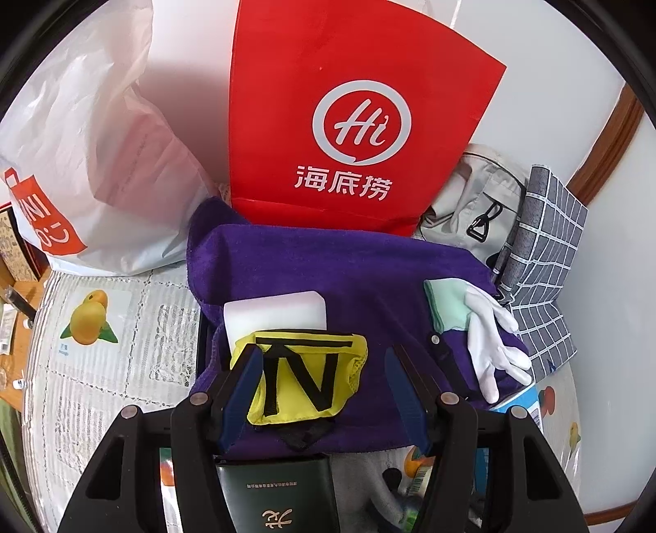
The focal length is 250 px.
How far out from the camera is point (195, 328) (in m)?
0.214

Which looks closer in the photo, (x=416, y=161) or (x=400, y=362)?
(x=400, y=362)

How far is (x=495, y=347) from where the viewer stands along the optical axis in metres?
0.221

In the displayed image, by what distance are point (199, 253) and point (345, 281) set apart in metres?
0.155

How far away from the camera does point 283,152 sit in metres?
0.200

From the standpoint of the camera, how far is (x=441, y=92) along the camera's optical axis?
0.488ft

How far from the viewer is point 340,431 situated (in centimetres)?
17.1

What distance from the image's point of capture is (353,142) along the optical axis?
7.61 inches

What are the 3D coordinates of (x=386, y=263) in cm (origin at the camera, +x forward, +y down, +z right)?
(29.7, -2.6, 7.5)

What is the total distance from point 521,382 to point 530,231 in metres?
0.181

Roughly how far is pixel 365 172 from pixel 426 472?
30.0cm

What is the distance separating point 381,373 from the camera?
8.99 inches

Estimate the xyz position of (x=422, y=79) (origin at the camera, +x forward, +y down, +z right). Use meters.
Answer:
(0.140, -0.164, 0.079)

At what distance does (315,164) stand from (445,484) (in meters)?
0.236

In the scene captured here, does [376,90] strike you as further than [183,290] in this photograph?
No

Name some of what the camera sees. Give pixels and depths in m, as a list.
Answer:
- yellow pouch (304, 375): 0.185 m
- purple towel (349, 279): 0.278 m

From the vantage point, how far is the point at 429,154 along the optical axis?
205mm
